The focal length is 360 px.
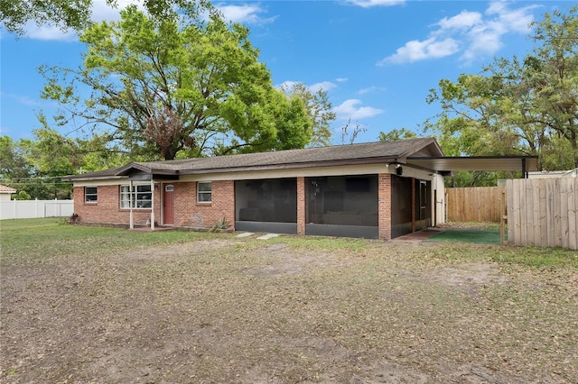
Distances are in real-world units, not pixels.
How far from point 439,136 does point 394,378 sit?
3342 centimetres

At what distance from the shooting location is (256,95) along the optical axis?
27.6m

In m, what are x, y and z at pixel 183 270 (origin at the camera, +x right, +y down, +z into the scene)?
(-2.16, 1.62, 7.35)

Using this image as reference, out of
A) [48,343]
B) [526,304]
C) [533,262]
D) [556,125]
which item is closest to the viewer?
[48,343]

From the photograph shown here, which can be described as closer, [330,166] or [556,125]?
[330,166]

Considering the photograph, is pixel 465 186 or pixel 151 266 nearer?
pixel 151 266

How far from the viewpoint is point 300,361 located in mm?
3301

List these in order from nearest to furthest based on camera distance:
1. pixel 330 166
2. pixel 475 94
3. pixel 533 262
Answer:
pixel 533 262
pixel 330 166
pixel 475 94

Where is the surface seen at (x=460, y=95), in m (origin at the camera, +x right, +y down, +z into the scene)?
(14.30, -8.11, 29.95)

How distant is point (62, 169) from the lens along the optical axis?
40656 mm

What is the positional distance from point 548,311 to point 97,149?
3205 cm

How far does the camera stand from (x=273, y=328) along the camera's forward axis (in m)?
4.14

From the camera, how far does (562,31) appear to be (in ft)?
74.4

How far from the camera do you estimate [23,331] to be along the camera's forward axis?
13.8 ft

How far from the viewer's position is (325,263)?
8000 mm

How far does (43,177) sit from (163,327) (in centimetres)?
4677

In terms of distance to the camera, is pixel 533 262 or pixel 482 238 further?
pixel 482 238

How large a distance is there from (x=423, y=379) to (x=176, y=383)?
2.03 meters

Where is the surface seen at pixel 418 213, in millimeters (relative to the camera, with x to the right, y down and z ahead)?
(5350, 876, 14805)

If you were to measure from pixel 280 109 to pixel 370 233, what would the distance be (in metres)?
19.8

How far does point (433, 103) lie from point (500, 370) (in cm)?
3176

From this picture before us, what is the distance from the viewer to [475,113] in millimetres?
27406

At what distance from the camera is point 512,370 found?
3094 mm
